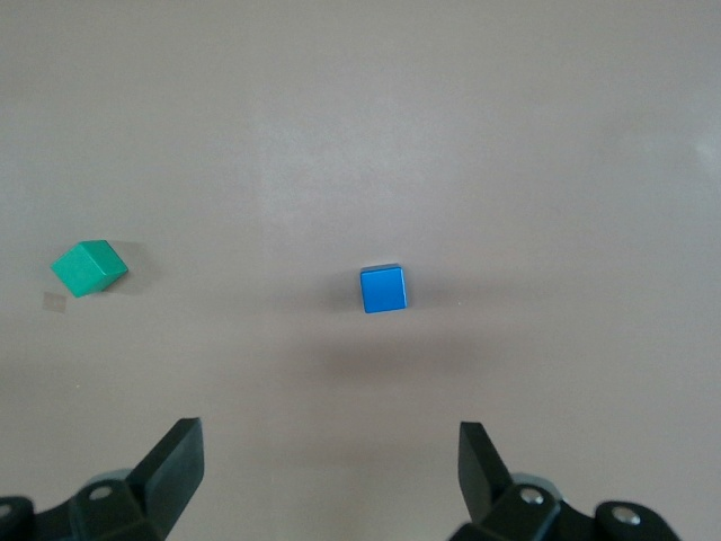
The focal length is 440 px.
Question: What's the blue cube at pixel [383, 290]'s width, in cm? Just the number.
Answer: 5

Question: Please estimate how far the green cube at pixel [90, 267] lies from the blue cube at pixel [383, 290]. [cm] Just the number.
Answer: 34

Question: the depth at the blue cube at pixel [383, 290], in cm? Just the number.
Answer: 51

